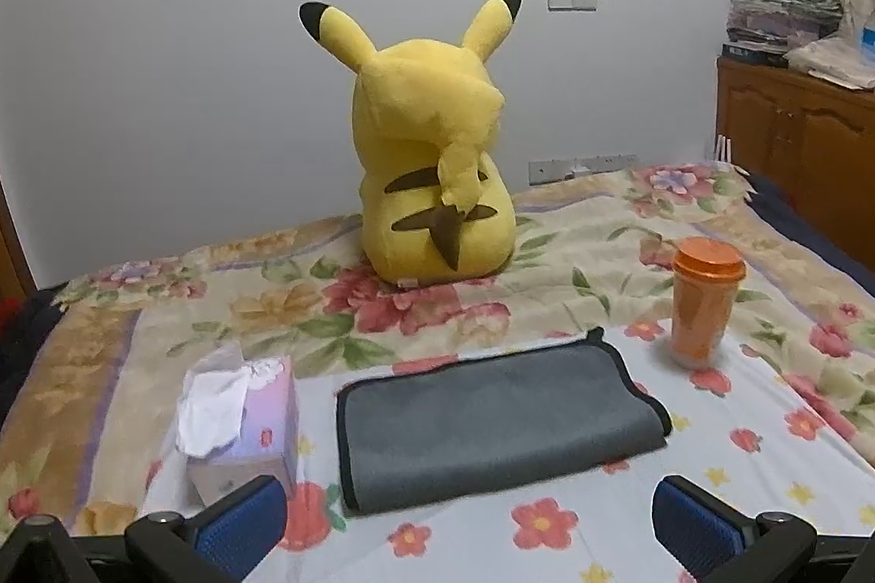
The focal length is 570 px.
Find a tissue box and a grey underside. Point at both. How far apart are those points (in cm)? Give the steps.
Tissue box: at (267, 447), depth ≈ 45.5 cm
Grey underside: at (516, 419), depth ≈ 53.4 cm
Gap across the image ≈ 21.6 cm
Depth gap = 53.4 - 45.5 = 7.9 cm
Straight-line distance = √(gap across the image² + depth gap²) = √(21.6² + 7.9²) = 23.0 cm
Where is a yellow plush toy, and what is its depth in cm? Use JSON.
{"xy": [428, 105], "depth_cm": 69.7}
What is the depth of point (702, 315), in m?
0.569
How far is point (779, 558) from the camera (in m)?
0.078
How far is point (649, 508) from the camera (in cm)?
44.9
